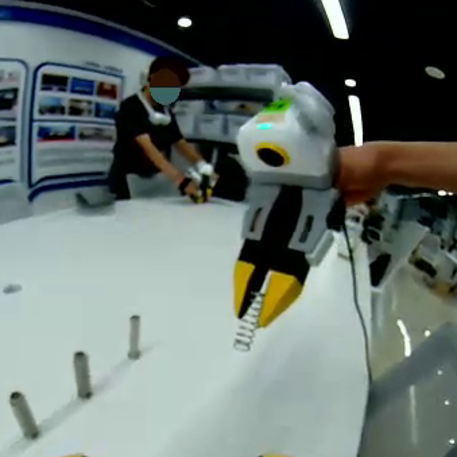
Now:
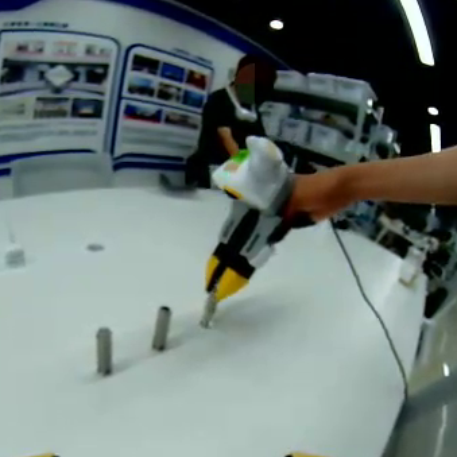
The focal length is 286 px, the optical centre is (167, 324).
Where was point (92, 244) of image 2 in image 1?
[9, 286]
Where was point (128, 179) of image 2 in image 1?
[46, 205]
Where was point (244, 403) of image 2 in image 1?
[190, 440]
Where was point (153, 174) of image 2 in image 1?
[70, 194]
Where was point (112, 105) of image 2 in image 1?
[25, 130]
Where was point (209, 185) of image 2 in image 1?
[129, 196]
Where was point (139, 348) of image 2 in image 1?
[65, 400]
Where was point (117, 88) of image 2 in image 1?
[28, 111]
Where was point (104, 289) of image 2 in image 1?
[23, 336]
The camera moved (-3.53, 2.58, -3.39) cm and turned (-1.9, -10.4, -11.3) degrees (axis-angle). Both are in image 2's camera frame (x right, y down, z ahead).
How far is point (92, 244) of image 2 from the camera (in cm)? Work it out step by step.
Match in image 1: (9, 286)
Lens distortion: too large to triangulate
Estimated depth ≈ 56.9 cm
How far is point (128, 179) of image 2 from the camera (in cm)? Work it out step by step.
Match in image 1: (46, 205)
Lens distortion: too large to triangulate
Estimated depth ≈ 225.7 cm
